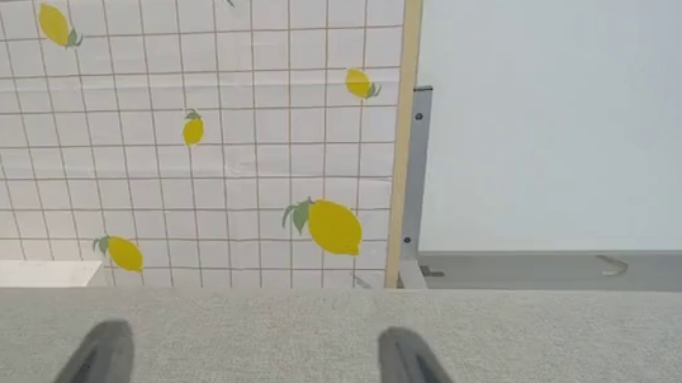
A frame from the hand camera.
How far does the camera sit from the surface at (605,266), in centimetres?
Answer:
Somewhere near 121 cm.
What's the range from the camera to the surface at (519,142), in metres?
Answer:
It's roughly 1.13 m from the lens.
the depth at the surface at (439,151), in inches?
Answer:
The surface at (439,151) sits about 44 in away.
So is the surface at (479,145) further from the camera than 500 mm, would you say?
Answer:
Yes
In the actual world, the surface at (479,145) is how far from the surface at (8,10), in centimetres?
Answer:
76 cm or so.
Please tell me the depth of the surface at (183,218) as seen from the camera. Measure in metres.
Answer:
It's 0.96 m away.
